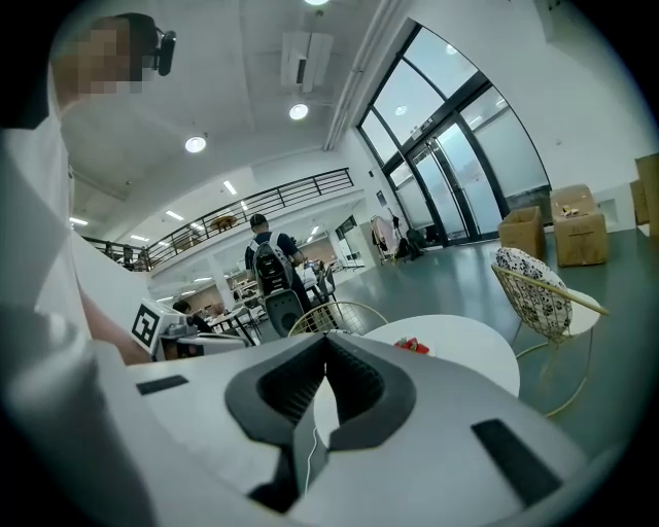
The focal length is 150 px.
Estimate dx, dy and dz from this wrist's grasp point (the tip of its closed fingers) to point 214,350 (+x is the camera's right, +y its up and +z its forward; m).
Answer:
(-0.163, -0.084, 0.077)

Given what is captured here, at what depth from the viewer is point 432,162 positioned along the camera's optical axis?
2.722 metres

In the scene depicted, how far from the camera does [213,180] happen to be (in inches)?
160.43

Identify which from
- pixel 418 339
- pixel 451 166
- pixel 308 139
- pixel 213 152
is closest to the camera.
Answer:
pixel 418 339

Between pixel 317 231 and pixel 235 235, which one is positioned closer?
pixel 235 235

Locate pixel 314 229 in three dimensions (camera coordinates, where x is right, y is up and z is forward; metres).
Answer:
(-0.492, 1.080, 5.472)

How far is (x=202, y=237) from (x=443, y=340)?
5.782 meters

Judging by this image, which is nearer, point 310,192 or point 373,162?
point 373,162

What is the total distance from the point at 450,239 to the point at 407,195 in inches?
65.49

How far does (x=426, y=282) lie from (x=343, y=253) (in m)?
3.665

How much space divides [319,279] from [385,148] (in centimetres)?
415.9

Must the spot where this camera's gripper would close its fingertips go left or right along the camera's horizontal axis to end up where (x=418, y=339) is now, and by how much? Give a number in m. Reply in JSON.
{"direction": "right", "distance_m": 0.278}

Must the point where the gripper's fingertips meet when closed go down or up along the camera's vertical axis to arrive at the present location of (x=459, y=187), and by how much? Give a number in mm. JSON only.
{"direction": "up", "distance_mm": 1511}

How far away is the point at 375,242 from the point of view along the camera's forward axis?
469.1 centimetres

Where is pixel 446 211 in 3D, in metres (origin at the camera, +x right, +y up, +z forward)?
(2.700, 1.094, 2.985)

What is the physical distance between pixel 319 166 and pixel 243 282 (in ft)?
15.032

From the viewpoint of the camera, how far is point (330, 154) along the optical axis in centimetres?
510.9

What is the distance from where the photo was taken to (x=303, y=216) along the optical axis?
15.121ft

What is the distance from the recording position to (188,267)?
379.4cm

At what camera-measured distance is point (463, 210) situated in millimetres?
2572

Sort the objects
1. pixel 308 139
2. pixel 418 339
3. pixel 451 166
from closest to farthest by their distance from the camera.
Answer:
pixel 418 339 < pixel 451 166 < pixel 308 139

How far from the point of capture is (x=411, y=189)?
367.5cm

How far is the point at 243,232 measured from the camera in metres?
4.213

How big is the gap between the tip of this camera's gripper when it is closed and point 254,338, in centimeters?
350.6

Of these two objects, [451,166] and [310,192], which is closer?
[451,166]

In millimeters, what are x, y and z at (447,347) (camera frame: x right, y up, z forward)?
(309, -229, 314)

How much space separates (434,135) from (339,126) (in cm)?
299.0
